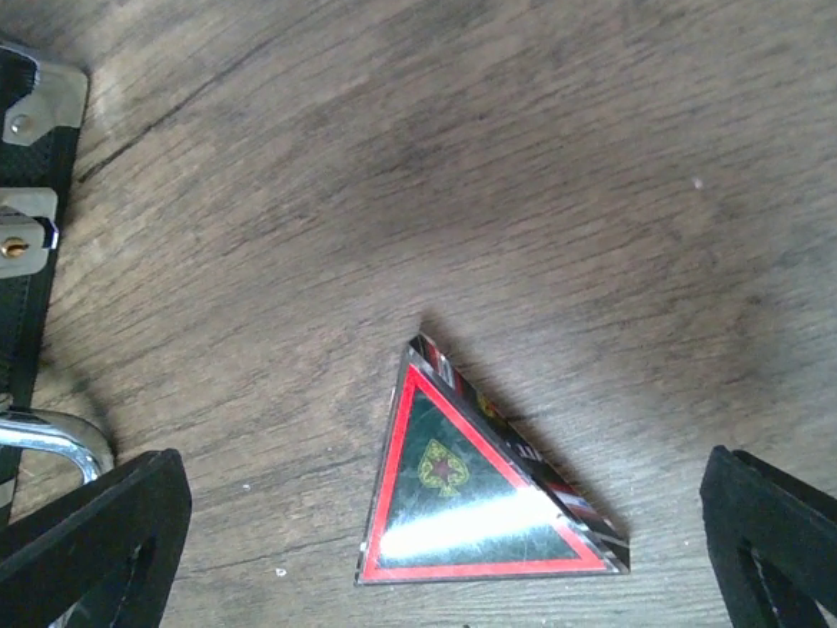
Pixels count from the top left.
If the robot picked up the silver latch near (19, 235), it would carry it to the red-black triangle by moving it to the right in the frame.
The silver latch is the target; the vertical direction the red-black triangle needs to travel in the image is up.
